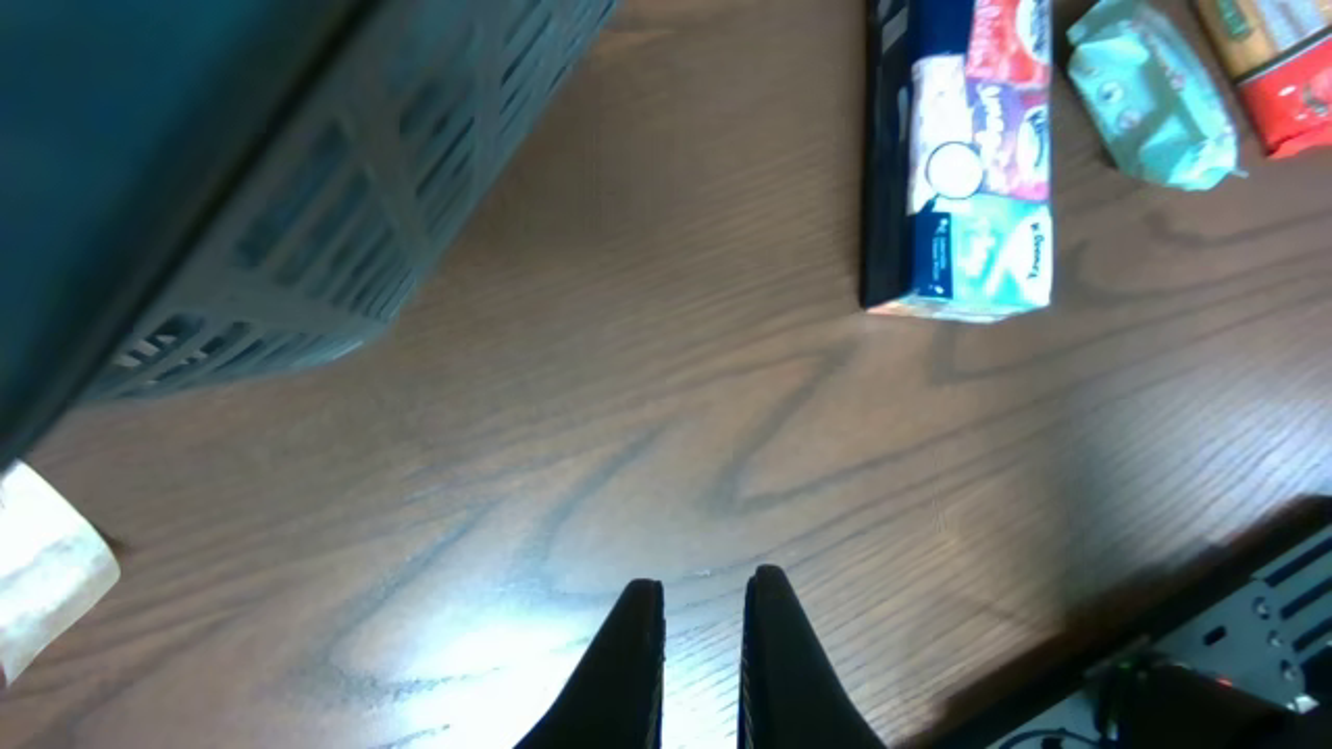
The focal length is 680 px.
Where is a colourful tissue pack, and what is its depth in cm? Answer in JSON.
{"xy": [960, 227], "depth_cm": 30.5}
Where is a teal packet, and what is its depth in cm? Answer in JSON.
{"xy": [1139, 75], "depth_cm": 35.9}
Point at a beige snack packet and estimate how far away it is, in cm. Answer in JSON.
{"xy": [57, 562], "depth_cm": 26.5}
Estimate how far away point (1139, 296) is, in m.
0.394
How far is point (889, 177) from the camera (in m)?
0.330
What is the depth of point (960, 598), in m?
0.357
